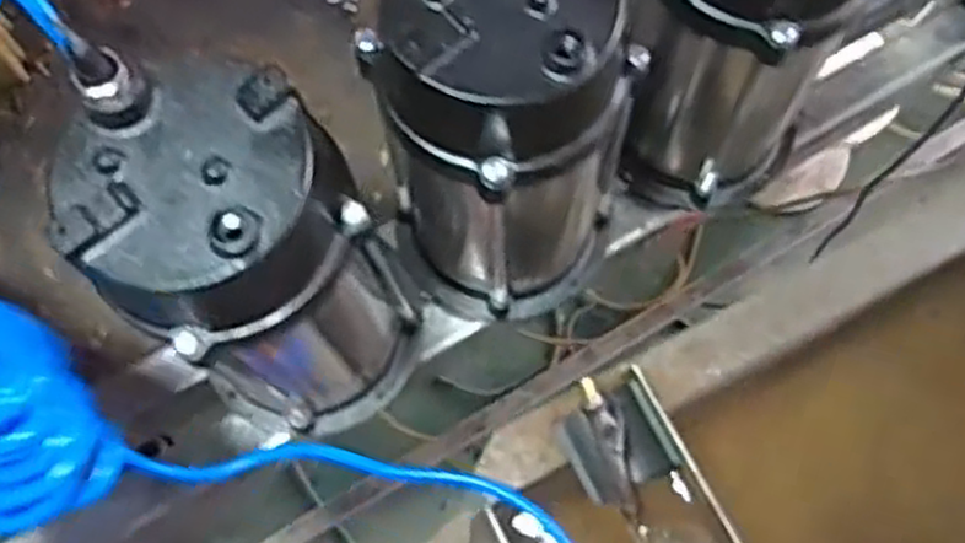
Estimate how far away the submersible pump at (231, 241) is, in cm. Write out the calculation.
Edge pixels: (72, 70), (397, 393)
Real size ~ 24.5 cm
Size in pixels = sqrt((397 - 72)**2 + (393 - 70)**2) = 458 px
Focal length ~ 950 px
Distance from the camera = focal length * real size / size in pixels = 950 * 24.5 / 458 = 50.8 cm
